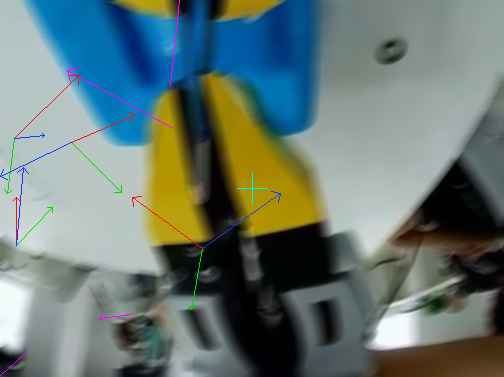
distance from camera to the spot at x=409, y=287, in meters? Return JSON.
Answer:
{"estimate_m": 2.975}
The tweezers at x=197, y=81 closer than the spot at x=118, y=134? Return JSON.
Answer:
{"estimate": true}
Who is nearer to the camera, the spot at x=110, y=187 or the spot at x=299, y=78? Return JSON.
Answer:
{"estimate": "spot at x=299, y=78"}
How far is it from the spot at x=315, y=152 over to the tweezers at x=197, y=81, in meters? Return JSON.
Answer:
{"estimate_m": 0.197}
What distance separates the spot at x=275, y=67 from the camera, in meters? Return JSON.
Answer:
{"estimate_m": 0.160}
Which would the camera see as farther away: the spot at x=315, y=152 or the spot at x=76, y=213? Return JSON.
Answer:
{"estimate": "spot at x=76, y=213"}
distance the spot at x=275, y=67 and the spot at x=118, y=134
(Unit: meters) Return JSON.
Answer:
{"estimate_m": 0.108}
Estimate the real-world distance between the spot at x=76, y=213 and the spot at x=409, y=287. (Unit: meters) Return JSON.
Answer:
{"estimate_m": 3.711}
